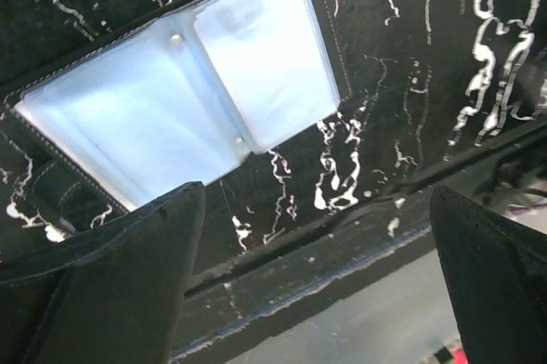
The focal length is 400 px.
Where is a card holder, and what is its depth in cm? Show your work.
Pixel: (217, 76)
Edge pixels: (60, 159), (330, 19)
Span in the image = √((330 - 60)² + (159 - 19)²) = 304 px
Real span ≈ 15.6 cm
Depth = focal length × real span / span in the image = 400 × 15.6 / 304 = 20.5 cm
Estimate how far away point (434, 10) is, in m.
0.258
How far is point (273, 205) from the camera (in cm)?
29.4
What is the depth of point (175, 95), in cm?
19.7
